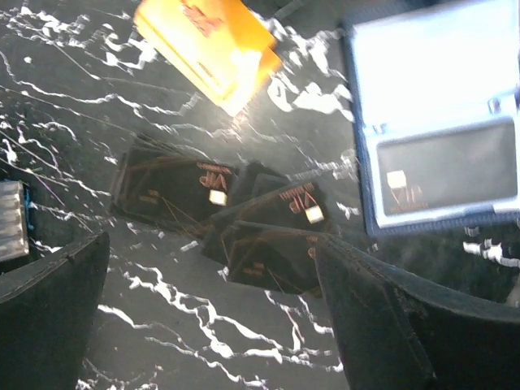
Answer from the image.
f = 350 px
- To line up the gripper with the dark card at pixel (273,251), which way, left or right, should the dark card at pixel (273,251) be moved in the camera's view?
= left
- In a list sorted by decreasing x-coordinate, would an object exactly at the image centre come before or after the card holder at pixel (433,54)?
= after
- To widen the gap between the black VIP card at pixel (450,170) and the dark card at pixel (273,251) by moving only the dark card at pixel (273,251), should it be shoved left or right in the image?
= left
